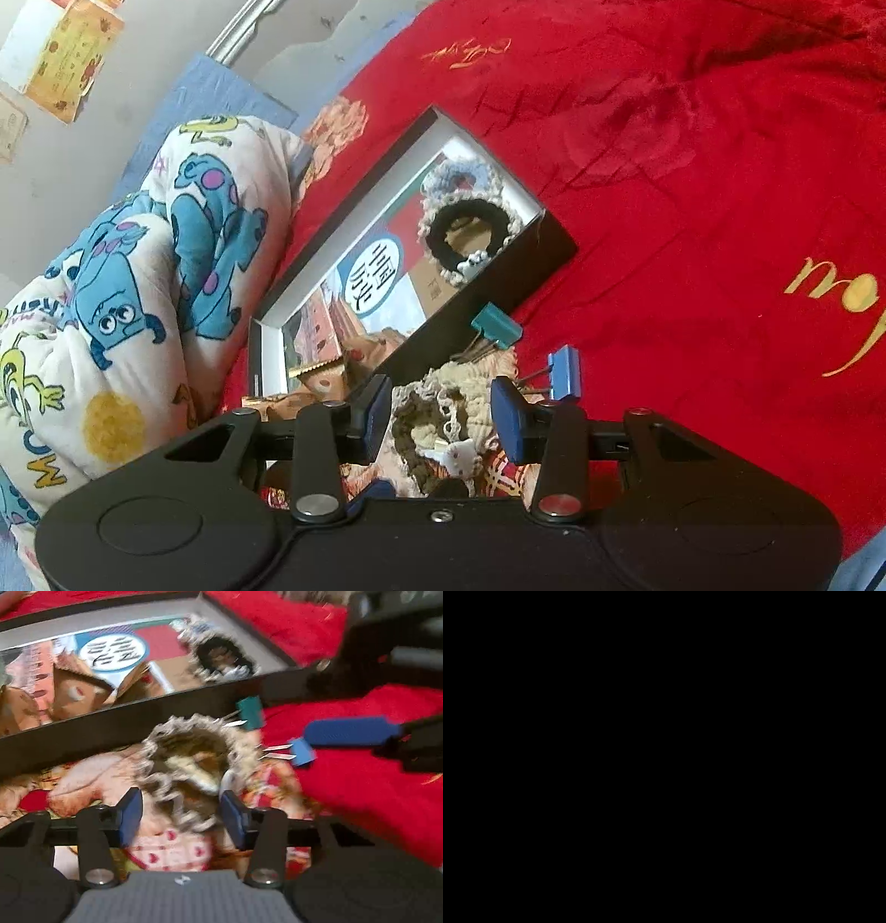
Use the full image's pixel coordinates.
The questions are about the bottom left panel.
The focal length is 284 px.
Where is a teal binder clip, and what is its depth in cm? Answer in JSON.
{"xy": [250, 711], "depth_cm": 22.9}
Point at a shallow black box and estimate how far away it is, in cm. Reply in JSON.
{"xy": [95, 728], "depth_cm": 18.8}
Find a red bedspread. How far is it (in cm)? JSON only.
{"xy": [358, 788], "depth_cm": 18.4}
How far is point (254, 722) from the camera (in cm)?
23.0
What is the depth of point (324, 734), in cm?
15.0
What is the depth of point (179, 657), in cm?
30.1
